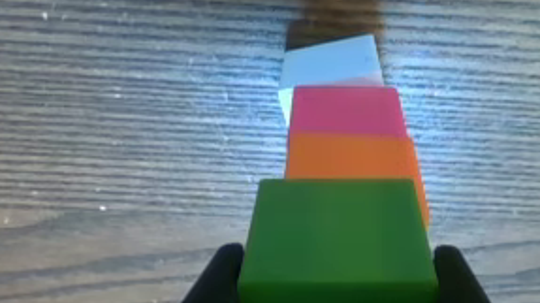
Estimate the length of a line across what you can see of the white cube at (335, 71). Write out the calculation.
Actual size ≈ 2.7 cm
Edge pixels: (278, 86), (379, 60)
Size in the image = √((379 - 278)² + (86 - 60)²) = 104 px
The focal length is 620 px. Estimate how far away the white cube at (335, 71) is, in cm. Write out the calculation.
Distance = focal length · actual size / size in the image = 620 · 2.7 / 104 = 16.1 cm
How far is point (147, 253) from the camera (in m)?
0.20
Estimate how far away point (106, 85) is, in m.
0.18
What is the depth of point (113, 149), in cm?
18.7
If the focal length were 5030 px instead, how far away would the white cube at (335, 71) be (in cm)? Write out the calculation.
Distance = focal length · actual size / size in the image = 5030 · 2.7 / 104 = 130.6 cm
